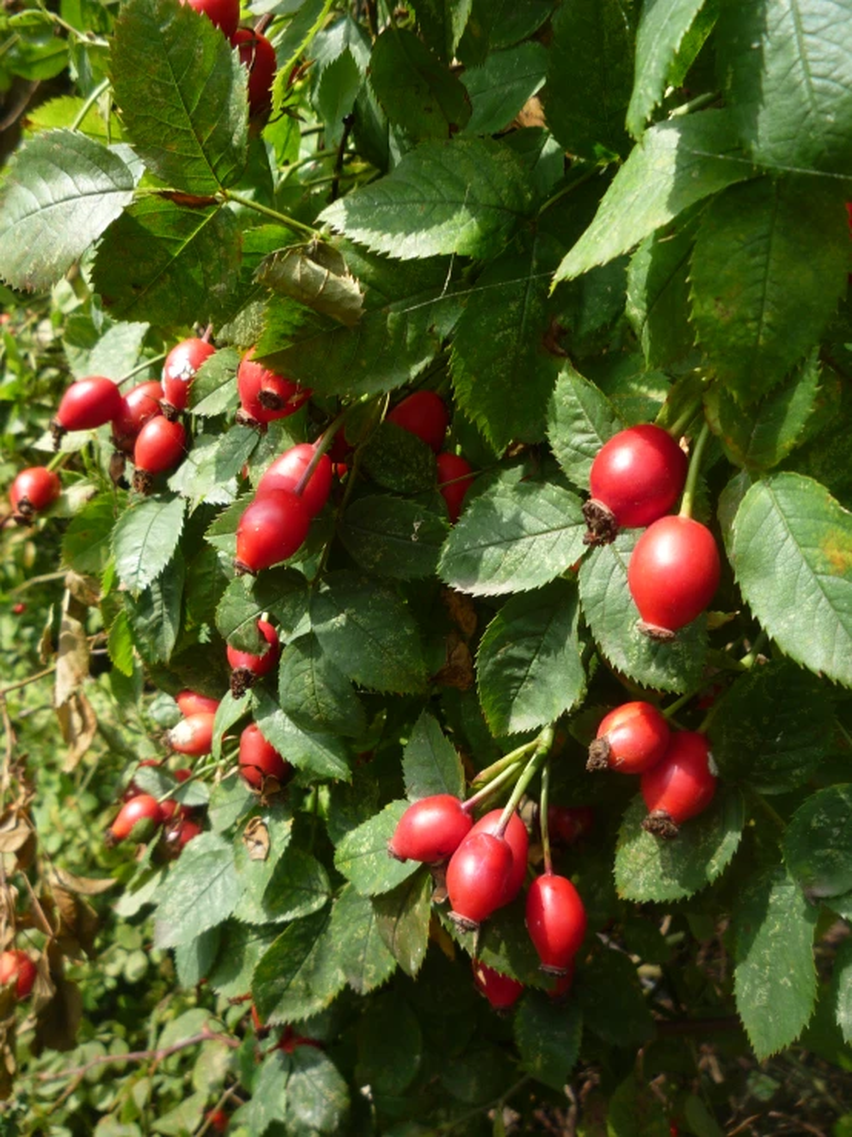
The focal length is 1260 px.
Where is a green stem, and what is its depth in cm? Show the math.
Pixel: (694, 473)
Edge pixels: (683, 516), (705, 423)
Apparent size = sqrt((705 - 683)^2 + (516 - 423)^2) = 96 px
Actual size ≈ 1.5 cm
Depth = focal length * actual size / apparent size = 1260 * 1.5 / 96 = 19.7 cm
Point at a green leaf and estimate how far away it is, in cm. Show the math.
Pixel: (766, 279)
Edge pixels: (734, 394), (794, 180)
Apparent size = sqrt((794 - 734)^2 + (394 - 180)^2) = 222 px
Actual size ≈ 3.2 cm
Depth = focal length * actual size / apparent size = 1260 * 3.2 / 222 = 18.2 cm
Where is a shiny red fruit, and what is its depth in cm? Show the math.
Pixel: (672, 574)
Edge pixels: (657, 637), (688, 517)
Apparent size = sqrt((688 - 657)^2 + (637 - 517)^2) = 124 px
Actual size ≈ 1.9 cm
Depth = focal length * actual size / apparent size = 1260 * 1.9 / 124 = 19.3 cm
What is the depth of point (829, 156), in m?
0.168
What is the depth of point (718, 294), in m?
0.183
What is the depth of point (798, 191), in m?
0.179
